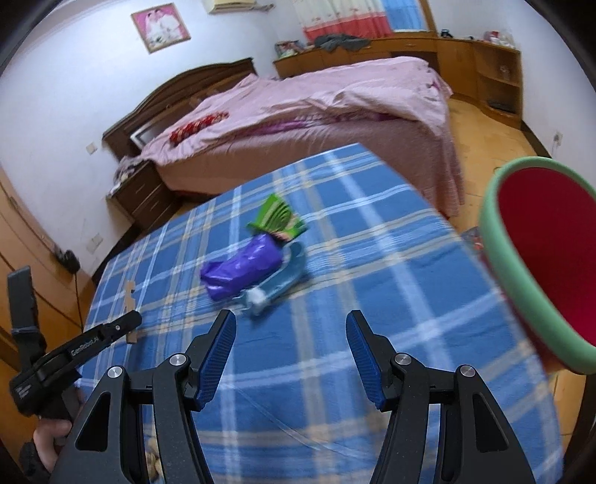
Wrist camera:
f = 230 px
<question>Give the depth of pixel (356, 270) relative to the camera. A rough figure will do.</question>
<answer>18 centimeters</answer>
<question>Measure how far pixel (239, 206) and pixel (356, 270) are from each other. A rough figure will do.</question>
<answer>20 centimeters</answer>
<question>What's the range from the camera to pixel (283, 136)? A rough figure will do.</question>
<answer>81 centimeters</answer>
